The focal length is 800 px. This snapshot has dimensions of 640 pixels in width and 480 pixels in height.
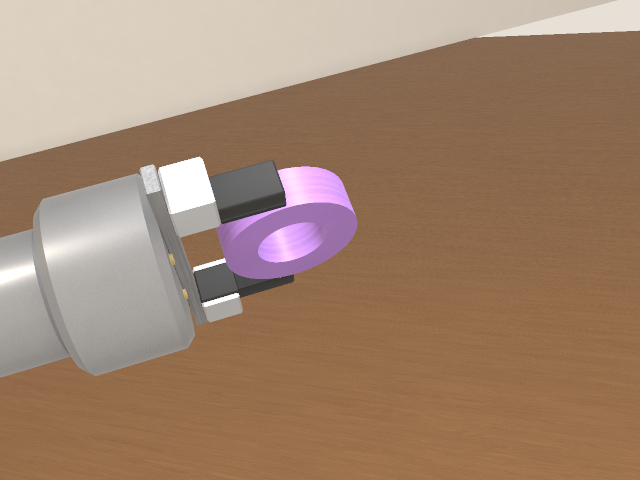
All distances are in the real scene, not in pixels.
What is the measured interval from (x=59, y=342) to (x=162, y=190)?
0.260 feet

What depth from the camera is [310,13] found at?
3.953 metres

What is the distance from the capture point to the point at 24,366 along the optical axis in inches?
13.07

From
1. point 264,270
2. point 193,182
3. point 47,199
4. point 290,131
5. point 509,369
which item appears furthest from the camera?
point 290,131

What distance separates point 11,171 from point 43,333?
11.179 feet

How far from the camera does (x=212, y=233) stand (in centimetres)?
264.5

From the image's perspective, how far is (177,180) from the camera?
30.9cm

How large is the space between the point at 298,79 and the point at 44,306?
12.586 ft

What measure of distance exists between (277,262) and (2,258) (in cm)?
11.8

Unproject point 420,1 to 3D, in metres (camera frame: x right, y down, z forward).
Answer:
(0.527, -1.251, 4.173)

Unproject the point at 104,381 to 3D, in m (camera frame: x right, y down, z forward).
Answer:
(-0.536, 0.352, 1.979)

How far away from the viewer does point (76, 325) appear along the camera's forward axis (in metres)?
0.310

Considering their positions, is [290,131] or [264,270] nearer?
[264,270]

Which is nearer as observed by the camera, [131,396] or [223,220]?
[223,220]

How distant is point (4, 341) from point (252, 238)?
10.8cm

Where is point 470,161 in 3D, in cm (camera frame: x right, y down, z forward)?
(54.5, -28.4, 287.9)

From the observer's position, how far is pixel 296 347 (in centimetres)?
199.4

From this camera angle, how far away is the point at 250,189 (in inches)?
12.59

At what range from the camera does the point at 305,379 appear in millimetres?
1873

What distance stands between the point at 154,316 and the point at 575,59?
3803 mm

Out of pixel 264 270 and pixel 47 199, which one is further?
pixel 264 270

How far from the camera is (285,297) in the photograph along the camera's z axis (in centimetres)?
221.6

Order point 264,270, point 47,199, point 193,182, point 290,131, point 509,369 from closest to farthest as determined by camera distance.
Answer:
point 193,182
point 47,199
point 264,270
point 509,369
point 290,131
